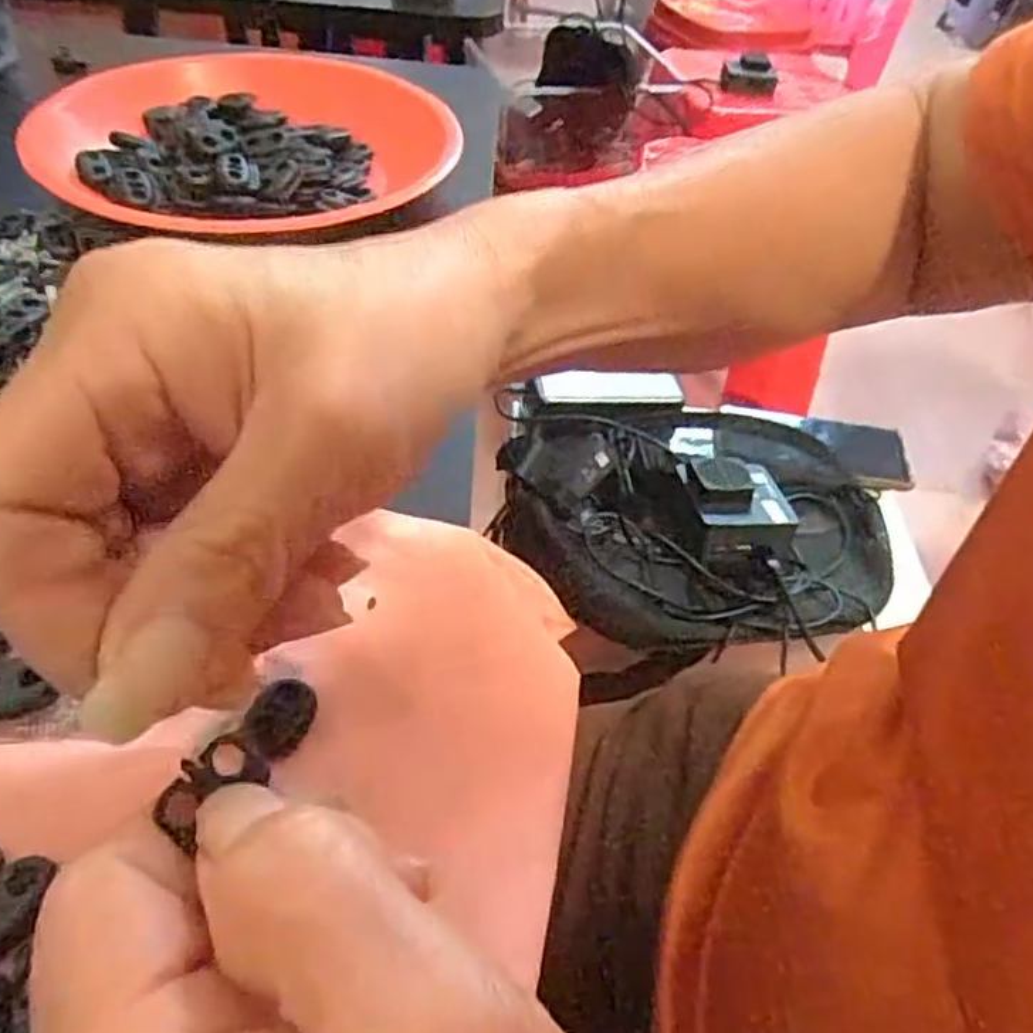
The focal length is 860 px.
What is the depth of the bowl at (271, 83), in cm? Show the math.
Edge pixels: (15, 145), (462, 145)
True size ≈ 21.3 cm
Apparent size = 462 - 15 = 447 px
Distance = focal length × true size / apparent size = 860 × 21.3 / 447 = 41.0 cm
